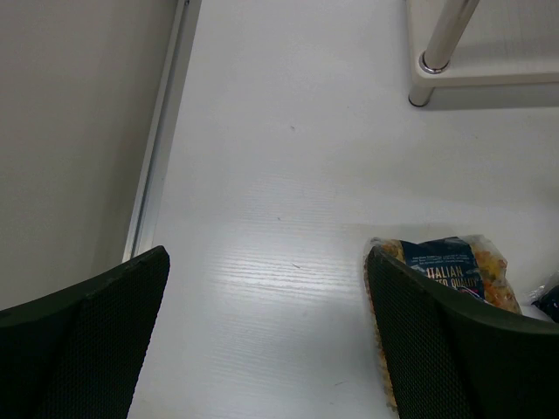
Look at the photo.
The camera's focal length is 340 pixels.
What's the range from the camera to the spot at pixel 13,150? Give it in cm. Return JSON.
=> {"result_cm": 31.9}
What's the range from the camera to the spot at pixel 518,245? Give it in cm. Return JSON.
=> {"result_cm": 36.0}
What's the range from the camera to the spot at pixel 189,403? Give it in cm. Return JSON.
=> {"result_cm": 36.3}
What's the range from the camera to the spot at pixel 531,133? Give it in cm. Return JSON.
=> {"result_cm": 38.7}
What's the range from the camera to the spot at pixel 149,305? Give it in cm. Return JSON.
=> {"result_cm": 12.6}
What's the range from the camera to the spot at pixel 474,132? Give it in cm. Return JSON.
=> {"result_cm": 39.6}
